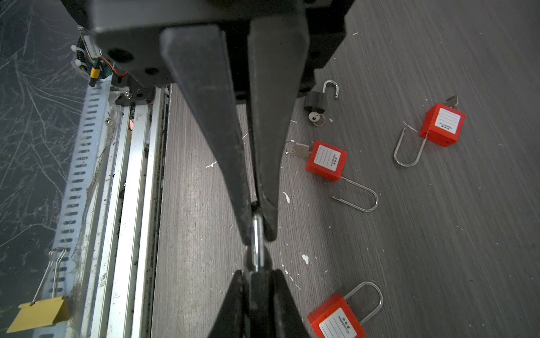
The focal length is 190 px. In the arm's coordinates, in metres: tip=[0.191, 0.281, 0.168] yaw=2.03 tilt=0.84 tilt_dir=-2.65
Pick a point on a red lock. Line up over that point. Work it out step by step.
Red lock: pixel (334, 322)
Spot straight below the gripper: (260, 260)
Gap right in the picture ≈ 0.079 m
Gap up in the picture ≈ -0.056 m
Picture right, in the arm's axes = (cos(yaw), sin(yaw)) = (cos(2.03), sin(2.03)) = (-0.443, 0.896)
Picture up, in the arm's axes = (-sin(yaw), cos(yaw)) = (-0.896, -0.443)
Move = gap right × picture right + gap up × picture up = 0.079 × (-0.443, 0.896) + (-0.056) × (-0.896, -0.443) = (0.015, 0.096) m
Target = tip + move = (0.191, 0.281) + (0.015, 0.096) = (0.206, 0.377) m
Length of the move = √(0.015² + 0.096²) = 0.097 m
Already lined up (within 0.02 m)? 0.097 ≥ 0.02, so no
